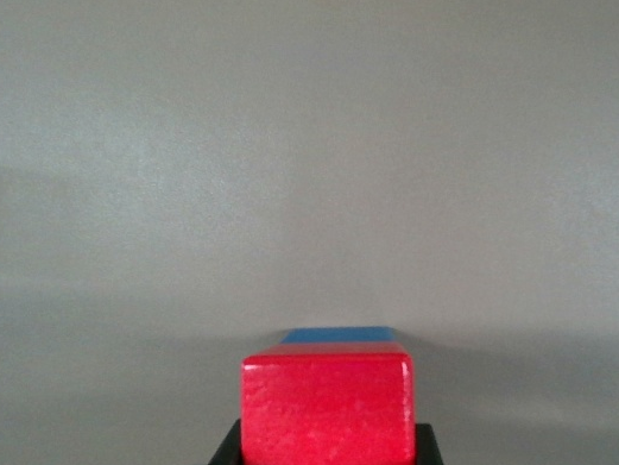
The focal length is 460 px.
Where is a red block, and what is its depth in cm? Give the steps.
Position in the image: (326, 408)
Edge pixels: (241, 435), (413, 433)
Size in the image = √((413 - 241)² + (435 - 433)²) = 172 px
True size ≈ 5.0 cm
Distance = focal length · true size / size in the image = 460 · 5.0 / 172 = 13.4 cm
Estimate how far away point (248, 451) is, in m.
0.133
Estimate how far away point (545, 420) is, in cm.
23.5
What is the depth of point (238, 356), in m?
0.234
